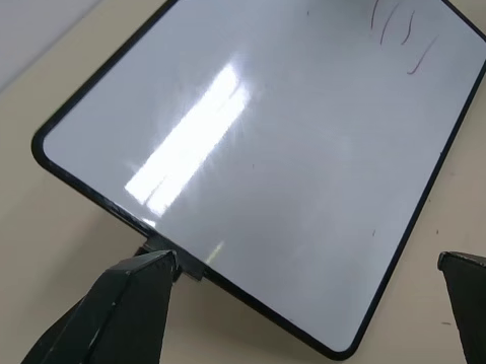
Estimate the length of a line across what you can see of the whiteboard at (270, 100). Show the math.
Real size ≈ 19.4 cm
Endpoints: (150, 19), (422, 202)
Size in the image = √((422 - 150)² + (202 - 19)²) = 328 px
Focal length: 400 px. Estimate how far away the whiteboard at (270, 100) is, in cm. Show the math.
Depth = focal length · real size / size in the image = 400 · 19.4 / 328 = 23.7 cm
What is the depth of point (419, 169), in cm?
26.1
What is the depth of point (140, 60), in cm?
21.5
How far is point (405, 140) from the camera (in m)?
0.264
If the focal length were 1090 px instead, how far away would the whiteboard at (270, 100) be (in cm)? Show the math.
Depth = focal length · real size / size in the image = 1090 · 19.4 / 328 = 64.5 cm
